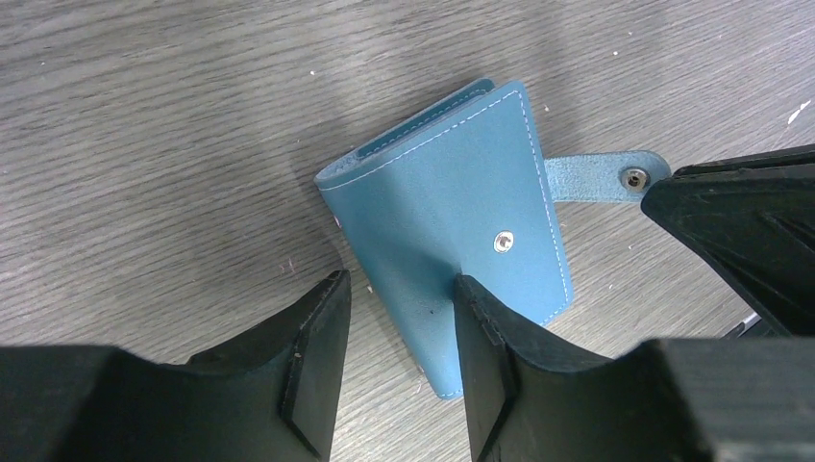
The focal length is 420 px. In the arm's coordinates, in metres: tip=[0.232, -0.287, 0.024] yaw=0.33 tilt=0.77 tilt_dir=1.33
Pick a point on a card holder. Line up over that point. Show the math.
Card holder: pixel (439, 199)
Where the gripper would land: (398, 283)
Error right in the image ≈ 0.009 m
Error up in the image ≈ 0.031 m
Image right, in the arm's axes = (cos(yaw), sin(yaw)) = (cos(0.33), sin(0.33)) = (0.946, 0.324)
Image up, in the arm's axes = (-sin(yaw), cos(yaw)) = (-0.324, 0.946)
Move = error right · image right + error up · image up = 0.009 · (0.946, 0.324) + 0.031 · (-0.324, 0.946) = (-0.002, 0.032) m
Target = tip + move = (0.232, -0.287) + (-0.002, 0.032) = (0.230, -0.255) m
Distance to move = √((-0.002)² + 0.032²) = 0.032 m
Lined up already (within 0.02 m)? 0.032 ≥ 0.02, so no
